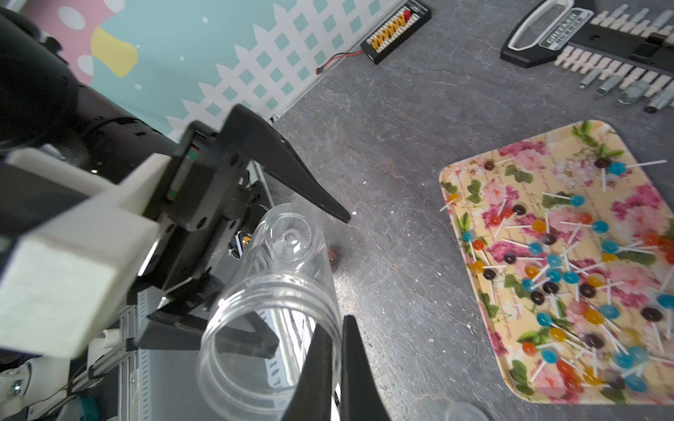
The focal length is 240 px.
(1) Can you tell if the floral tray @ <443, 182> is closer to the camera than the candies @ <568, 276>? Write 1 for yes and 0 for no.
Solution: 0
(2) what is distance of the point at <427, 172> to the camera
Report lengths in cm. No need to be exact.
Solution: Maybe 41 cm.
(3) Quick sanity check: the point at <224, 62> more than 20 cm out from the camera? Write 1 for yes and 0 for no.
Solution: 1
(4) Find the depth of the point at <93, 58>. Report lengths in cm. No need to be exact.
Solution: Depth: 46 cm.
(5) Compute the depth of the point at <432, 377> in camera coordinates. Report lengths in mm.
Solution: Roughly 328 mm from the viewpoint.
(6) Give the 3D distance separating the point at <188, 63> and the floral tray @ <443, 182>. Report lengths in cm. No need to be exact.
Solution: Roughly 59 cm.
